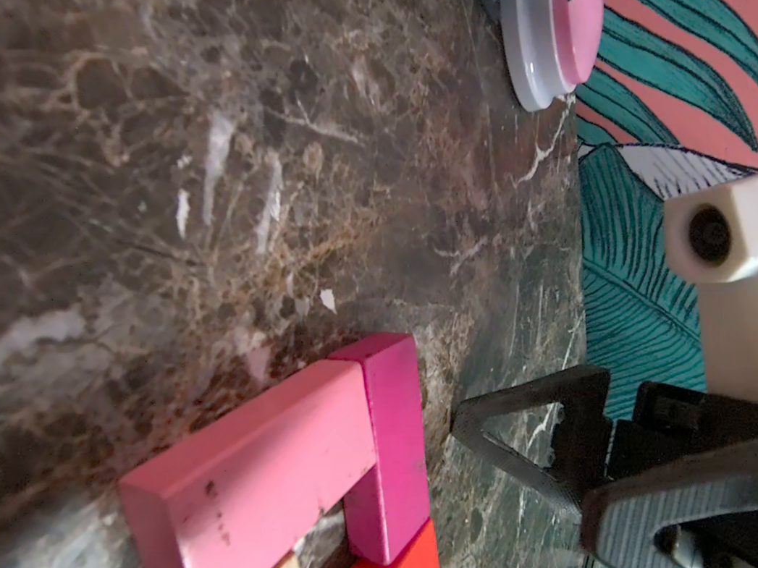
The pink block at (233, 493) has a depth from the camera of 9.4 cm.
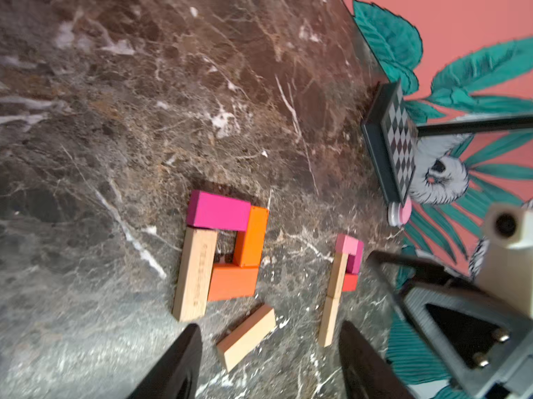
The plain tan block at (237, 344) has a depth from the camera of 24.9 cm.
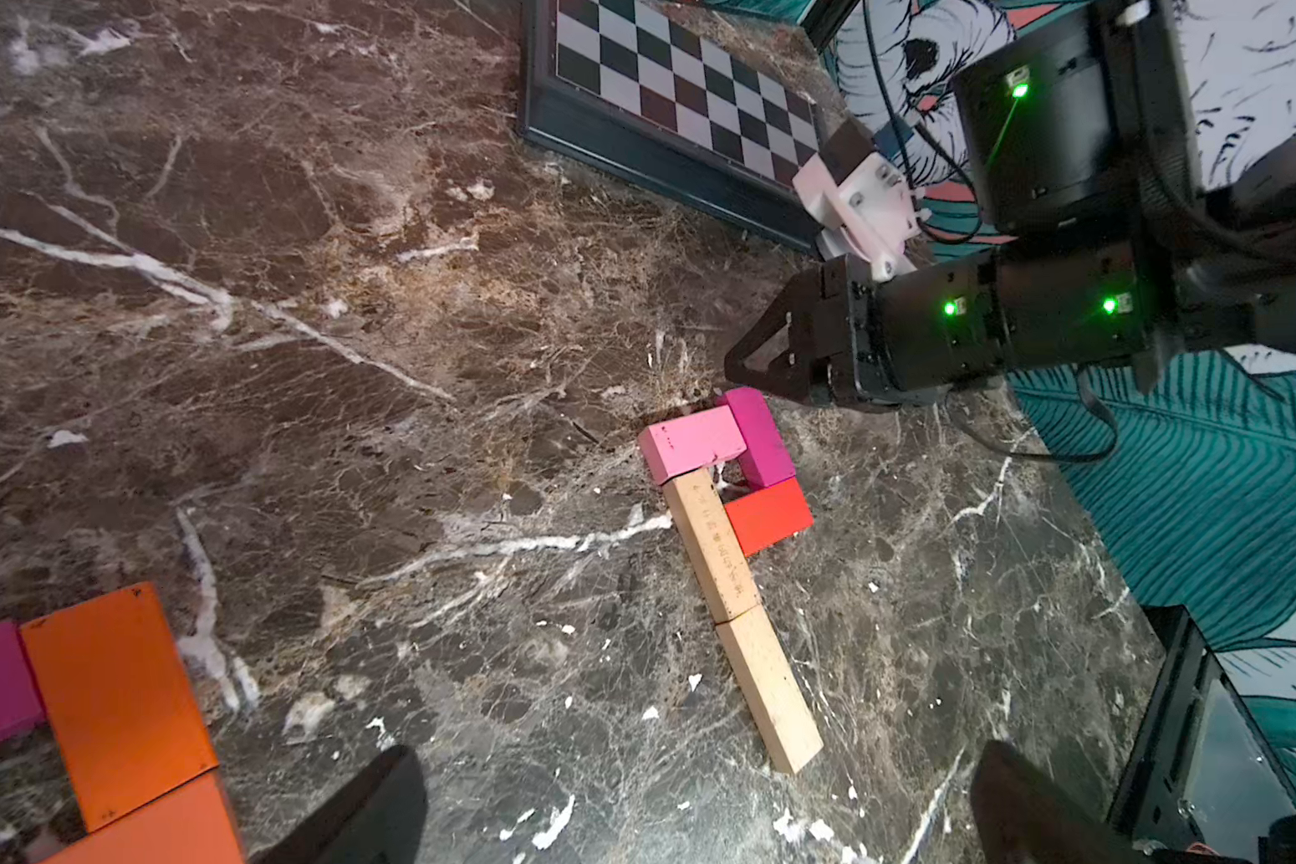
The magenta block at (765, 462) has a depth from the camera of 34.1 cm.
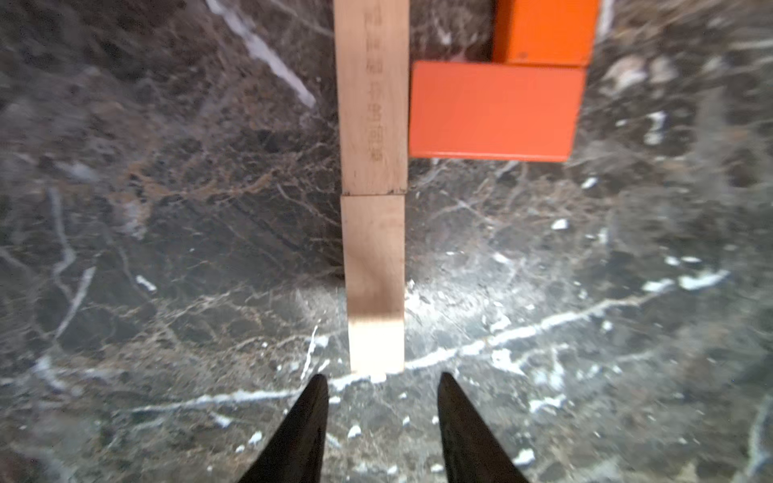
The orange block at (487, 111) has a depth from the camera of 9.6 cm.
